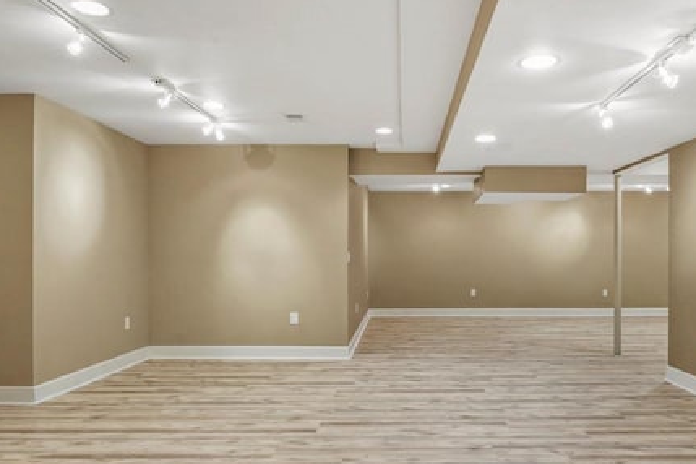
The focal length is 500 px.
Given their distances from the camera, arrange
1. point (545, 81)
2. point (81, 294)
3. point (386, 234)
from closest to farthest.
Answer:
point (545, 81) → point (81, 294) → point (386, 234)

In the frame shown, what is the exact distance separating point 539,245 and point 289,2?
8.48 metres

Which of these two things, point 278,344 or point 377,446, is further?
point 278,344

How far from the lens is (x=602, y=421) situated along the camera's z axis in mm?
3561

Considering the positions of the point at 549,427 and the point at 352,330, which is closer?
the point at 549,427

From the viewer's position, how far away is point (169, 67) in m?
3.76

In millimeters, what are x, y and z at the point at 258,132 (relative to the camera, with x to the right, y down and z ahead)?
(-933, -1062, 5663)

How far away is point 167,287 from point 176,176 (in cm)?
136

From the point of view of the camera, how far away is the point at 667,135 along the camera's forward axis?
4.40m

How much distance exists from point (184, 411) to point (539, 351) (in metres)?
4.47

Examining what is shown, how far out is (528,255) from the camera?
996 cm

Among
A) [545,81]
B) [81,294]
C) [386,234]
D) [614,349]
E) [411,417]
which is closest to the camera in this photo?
[545,81]

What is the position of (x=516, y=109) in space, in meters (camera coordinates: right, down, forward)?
(1.32, -0.95, 3.84)

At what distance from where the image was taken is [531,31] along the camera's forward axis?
2.46 m

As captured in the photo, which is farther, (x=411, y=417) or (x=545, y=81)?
(x=411, y=417)

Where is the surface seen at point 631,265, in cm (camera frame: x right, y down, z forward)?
(576, 67, 956)

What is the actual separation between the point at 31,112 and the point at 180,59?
6.03 feet

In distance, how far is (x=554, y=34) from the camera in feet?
8.18

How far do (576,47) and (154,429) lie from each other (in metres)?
3.75

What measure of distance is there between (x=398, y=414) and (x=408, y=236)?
6588 millimetres

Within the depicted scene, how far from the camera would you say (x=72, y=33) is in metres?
3.29

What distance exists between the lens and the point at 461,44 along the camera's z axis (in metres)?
3.03

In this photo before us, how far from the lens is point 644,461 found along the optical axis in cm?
278
